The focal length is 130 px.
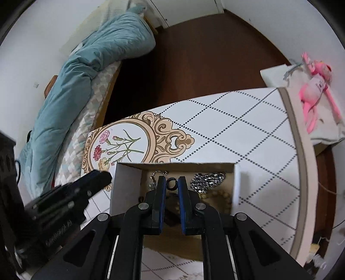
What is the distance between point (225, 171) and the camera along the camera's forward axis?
17.8 centimetres

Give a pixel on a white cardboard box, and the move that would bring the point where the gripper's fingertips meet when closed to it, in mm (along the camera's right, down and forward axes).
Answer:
(236, 183), offset (66, 1, -8)

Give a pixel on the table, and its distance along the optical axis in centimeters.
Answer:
[237,129], 20.3 centimeters

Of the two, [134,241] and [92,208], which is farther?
[92,208]

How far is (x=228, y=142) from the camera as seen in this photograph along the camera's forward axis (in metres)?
0.204

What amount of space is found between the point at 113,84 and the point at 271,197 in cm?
80.3

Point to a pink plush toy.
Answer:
(315, 86)

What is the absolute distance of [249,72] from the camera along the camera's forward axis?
2.221 feet

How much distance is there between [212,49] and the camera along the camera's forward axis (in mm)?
866

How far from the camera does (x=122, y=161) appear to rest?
291 millimetres

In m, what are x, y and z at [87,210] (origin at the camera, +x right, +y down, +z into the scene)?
(-0.251, 0.192, 0.306)

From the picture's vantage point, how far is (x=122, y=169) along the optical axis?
0.682 feet

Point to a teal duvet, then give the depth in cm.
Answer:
[86, 71], 43.7 cm

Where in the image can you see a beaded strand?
[218, 197]

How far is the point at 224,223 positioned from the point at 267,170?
15.0 centimetres

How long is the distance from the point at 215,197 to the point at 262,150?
0.347ft

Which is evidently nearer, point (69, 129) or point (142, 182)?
point (142, 182)

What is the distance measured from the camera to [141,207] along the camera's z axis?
80 mm

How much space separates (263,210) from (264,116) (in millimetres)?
155

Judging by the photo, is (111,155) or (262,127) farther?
(111,155)

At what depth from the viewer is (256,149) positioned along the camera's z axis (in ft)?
0.592

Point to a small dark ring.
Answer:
[172,184]

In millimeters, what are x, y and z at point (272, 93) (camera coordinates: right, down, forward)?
(194, -101, 186)
